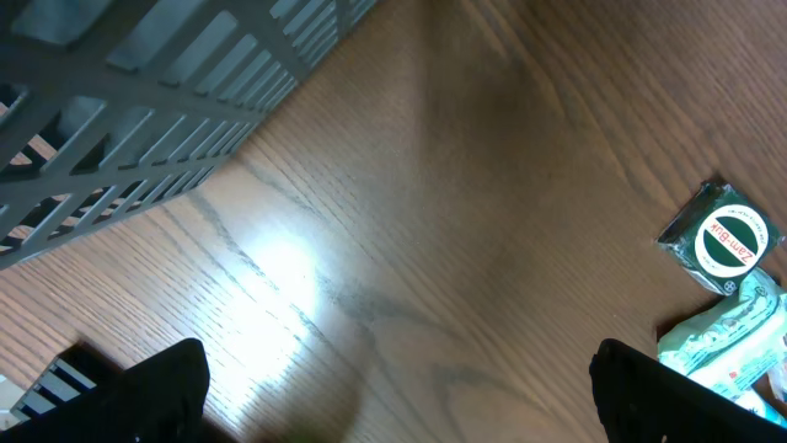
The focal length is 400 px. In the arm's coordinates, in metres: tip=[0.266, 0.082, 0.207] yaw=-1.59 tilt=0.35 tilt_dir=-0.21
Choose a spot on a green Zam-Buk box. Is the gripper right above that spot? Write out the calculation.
Green Zam-Buk box: at (719, 235)
Where the gripper would land: (376, 233)
Gap right in the picture ≈ 0.257 m
Gap up in the picture ≈ 0.002 m
Picture right, in the arm's axes = (cos(yaw), sin(yaw)) = (cos(-1.59), sin(-1.59)) = (-0.019, -1.000)
Picture up, in the arm's axes = (-sin(yaw), cos(yaw)) = (1.000, -0.019)
Move = gap right × picture right + gap up × picture up = 0.257 × (-0.019, -1.000) + 0.002 × (1.000, -0.019) = (-0.003, -0.257) m
Goal = tip + move = (0.266, 0.082) + (-0.003, -0.257) = (0.263, -0.175) m
Length of the move = √((-0.003)² + (-0.257)²) = 0.257 m
Lined up (within 0.02 m)? 0.257 ≥ 0.02, so no
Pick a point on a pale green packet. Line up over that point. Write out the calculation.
Pale green packet: at (715, 330)
Where the gripper would land: (376, 233)
Gap right in the picture ≈ 0.260 m
Gap up in the picture ≈ -0.072 m
Picture right, in the arm's axes = (cos(yaw), sin(yaw)) = (cos(-1.59), sin(-1.59)) = (-0.019, -1.000)
Picture up, in the arm's axes = (-sin(yaw), cos(yaw)) = (1.000, -0.019)
Move = gap right × picture right + gap up × picture up = 0.260 × (-0.019, -1.000) + (-0.072) × (1.000, -0.019) = (-0.077, -0.259) m
Goal = tip + move = (0.266, 0.082) + (-0.077, -0.259) = (0.189, -0.177) m
Length of the move = √((-0.077)² + (-0.259)²) = 0.270 m
Lined up already (within 0.02 m)? 0.270 ≥ 0.02, so no
